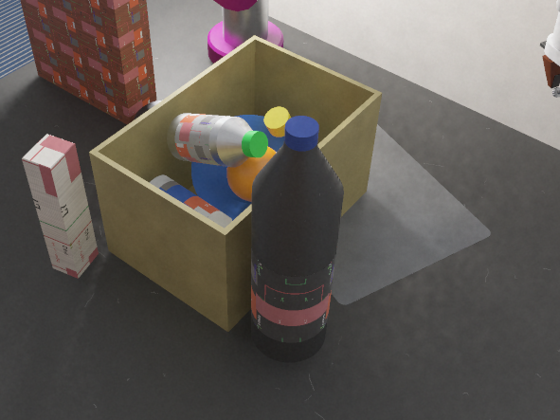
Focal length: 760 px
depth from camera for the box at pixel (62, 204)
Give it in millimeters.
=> 847 millimeters
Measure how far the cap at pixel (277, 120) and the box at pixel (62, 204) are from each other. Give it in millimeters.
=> 281 millimeters
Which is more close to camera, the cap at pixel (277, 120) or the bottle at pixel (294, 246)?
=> the bottle
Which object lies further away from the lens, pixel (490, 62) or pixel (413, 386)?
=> pixel (490, 62)
